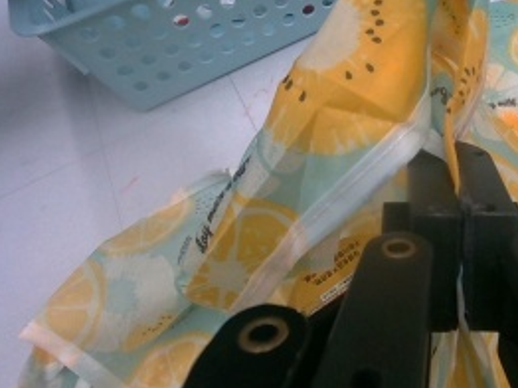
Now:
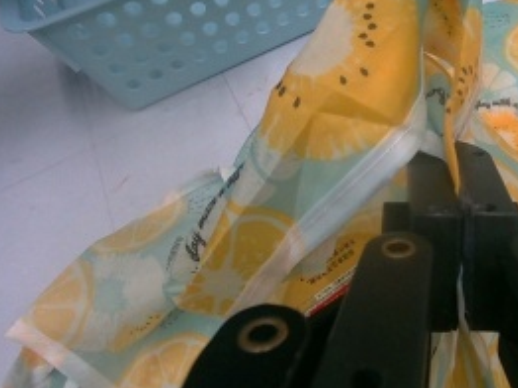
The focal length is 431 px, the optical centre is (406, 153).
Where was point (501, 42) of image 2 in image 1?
[506, 42]
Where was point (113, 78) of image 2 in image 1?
[121, 80]
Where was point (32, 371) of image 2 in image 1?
[44, 369]
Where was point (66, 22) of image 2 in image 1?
[74, 26]
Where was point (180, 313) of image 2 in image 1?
[191, 312]
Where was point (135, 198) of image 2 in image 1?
[143, 199]
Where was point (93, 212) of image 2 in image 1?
[102, 213]
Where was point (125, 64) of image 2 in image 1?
[133, 66]
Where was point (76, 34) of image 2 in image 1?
[84, 37]
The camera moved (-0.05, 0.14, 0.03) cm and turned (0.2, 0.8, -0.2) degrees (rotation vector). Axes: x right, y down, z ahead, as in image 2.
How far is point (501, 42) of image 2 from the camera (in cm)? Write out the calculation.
Same point in image 1: (506, 42)
Lens distortion: small
Corrected for the turn = (506, 42) rotated by (-0.2, -0.8, 0.2) degrees = (500, 44)
Shift in y = 44 - 42 = 2 px, too small to triangulate
Depth by eye: about 27.9 cm
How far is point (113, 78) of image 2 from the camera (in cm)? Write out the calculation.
Same point in image 1: (121, 80)
Lens distortion: small
Corrected for the turn = (121, 80) rotated by (-0.2, -0.8, 0.2) degrees = (113, 80)
Shift in y = 80 - 78 = 2 px, too small to triangulate
Depth by eye: about 25.7 cm
